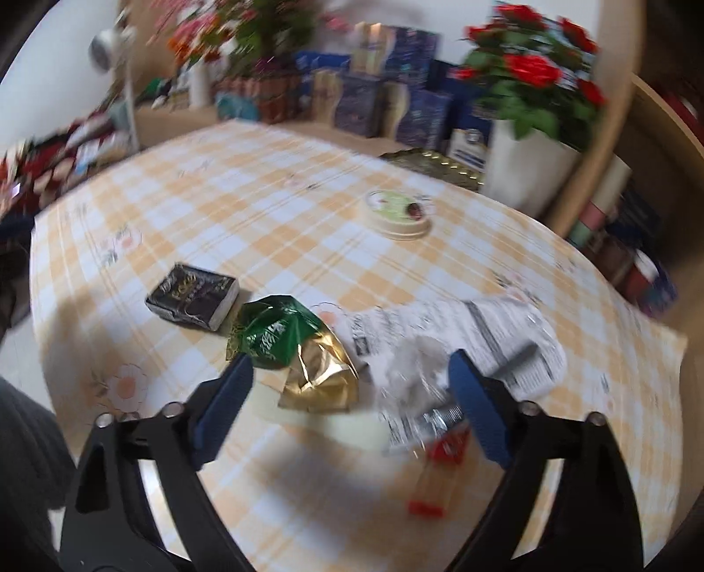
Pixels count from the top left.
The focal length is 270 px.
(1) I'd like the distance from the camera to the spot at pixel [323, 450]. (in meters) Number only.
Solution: 0.139
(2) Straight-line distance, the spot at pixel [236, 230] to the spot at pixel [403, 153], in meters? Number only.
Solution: 0.464
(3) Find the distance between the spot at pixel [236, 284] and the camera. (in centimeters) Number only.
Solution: 19.7
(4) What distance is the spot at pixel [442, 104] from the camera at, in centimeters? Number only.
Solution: 51.6
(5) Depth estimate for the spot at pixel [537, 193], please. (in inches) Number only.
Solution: 14.7
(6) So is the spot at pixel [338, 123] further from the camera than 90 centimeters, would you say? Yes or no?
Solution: no
